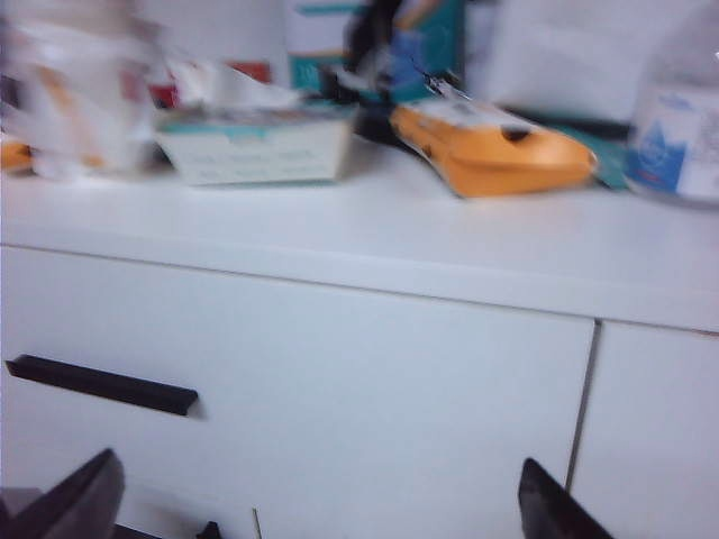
### gripper to the drawer handle @ 101,383: go left or go right?
[A] right
[B] left
[B] left

### Advance the TCP 10 cm along its approach direction: would it remain short of the drawer handle @ 101,383?
[A] Yes
[B] No
[A] Yes

### Tell me how far the end effector's fingertips are from the box @ 258,145.
[A] 44.1 cm
[B] 16.7 cm
[C] 27.1 cm
[D] 71.6 cm
[C] 27.1 cm

